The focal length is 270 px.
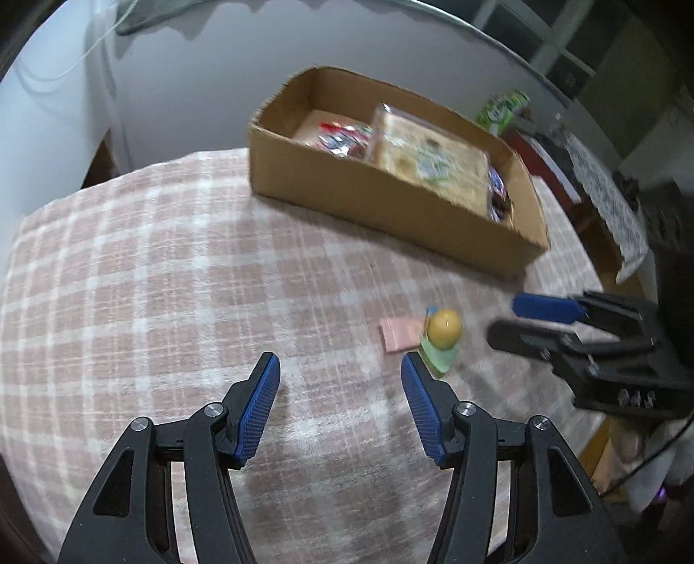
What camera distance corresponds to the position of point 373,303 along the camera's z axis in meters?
0.184

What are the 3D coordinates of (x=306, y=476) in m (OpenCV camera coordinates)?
(-0.021, 0.109, 0.126)

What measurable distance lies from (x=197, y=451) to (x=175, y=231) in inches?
6.51

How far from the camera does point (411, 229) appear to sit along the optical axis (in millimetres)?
196

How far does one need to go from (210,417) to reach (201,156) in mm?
227

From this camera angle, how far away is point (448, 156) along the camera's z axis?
0.186 metres

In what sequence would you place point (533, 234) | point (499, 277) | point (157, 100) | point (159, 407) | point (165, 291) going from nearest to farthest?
point (159, 407), point (165, 291), point (533, 234), point (499, 277), point (157, 100)

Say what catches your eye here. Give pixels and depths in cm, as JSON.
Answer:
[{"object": "cup", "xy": [438, 352], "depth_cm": 17.8}]

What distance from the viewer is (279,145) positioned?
0.146 m

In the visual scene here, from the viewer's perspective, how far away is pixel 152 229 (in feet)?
0.534

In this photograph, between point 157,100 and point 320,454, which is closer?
point 320,454

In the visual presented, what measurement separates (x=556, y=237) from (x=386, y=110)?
0.323 m

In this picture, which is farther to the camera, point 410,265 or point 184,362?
point 410,265

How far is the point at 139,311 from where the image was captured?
13.9 centimetres

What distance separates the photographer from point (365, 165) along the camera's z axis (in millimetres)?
148

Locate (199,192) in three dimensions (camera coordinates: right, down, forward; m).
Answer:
(-0.116, -0.078, 0.185)

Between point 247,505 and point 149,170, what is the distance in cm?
27.2

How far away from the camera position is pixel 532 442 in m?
0.055
